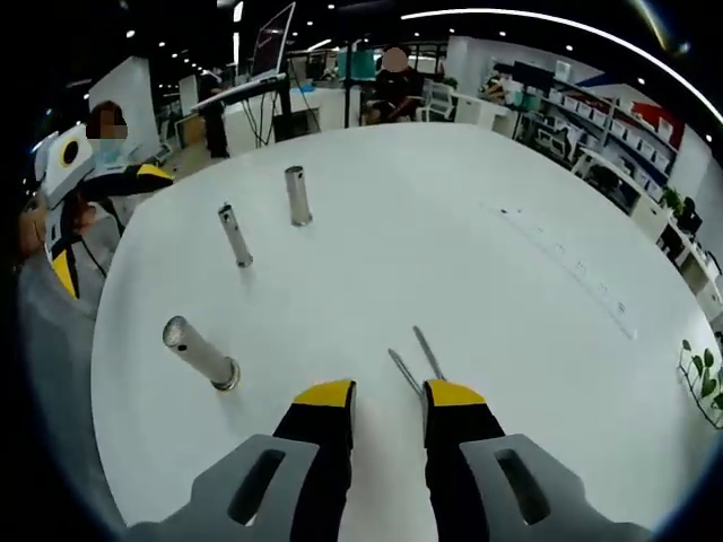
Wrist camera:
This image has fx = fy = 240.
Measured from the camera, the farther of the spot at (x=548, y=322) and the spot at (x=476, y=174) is the spot at (x=476, y=174).
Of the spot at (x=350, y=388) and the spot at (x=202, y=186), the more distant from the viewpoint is the spot at (x=202, y=186).
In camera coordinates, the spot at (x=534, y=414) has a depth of 4.8 in.
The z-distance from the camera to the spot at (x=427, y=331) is 6.8 in.
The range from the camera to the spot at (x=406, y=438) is 4.7 in.
